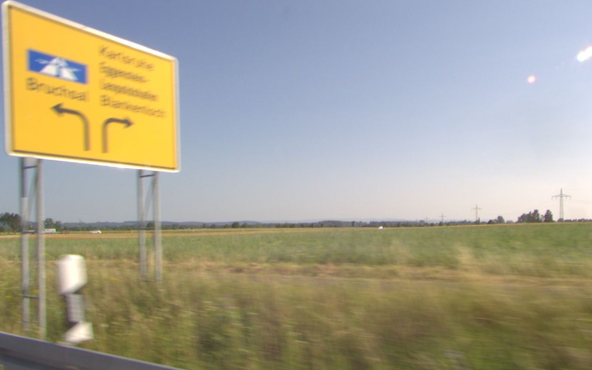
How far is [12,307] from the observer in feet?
27.6

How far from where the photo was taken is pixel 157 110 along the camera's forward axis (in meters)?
7.76

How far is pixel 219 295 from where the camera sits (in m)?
6.73

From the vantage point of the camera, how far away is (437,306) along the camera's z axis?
4.81m

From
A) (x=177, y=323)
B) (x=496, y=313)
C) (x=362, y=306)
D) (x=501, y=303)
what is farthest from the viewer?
(x=177, y=323)

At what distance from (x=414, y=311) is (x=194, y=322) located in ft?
9.12

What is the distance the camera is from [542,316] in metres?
4.46

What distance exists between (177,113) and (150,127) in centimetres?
59

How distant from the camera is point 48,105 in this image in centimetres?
642

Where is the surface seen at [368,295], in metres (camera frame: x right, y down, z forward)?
(0.83, 1.22, 5.43)

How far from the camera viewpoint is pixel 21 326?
741cm

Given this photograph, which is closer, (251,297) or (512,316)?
(512,316)

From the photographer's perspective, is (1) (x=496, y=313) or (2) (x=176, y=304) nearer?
(1) (x=496, y=313)

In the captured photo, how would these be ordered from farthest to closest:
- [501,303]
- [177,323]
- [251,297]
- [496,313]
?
[251,297] > [177,323] > [501,303] > [496,313]

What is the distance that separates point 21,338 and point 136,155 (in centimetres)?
302

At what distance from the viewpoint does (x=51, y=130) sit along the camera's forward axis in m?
6.45

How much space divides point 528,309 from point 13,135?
6113mm

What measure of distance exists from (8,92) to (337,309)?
177 inches

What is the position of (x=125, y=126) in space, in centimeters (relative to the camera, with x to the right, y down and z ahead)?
(-244, -79, 730)

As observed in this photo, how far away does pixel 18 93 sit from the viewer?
243 inches

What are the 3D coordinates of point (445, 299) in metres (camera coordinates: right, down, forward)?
(1.61, 1.18, 5.04)

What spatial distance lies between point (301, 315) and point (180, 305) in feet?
5.00

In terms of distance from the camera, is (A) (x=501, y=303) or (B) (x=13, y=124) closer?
(A) (x=501, y=303)
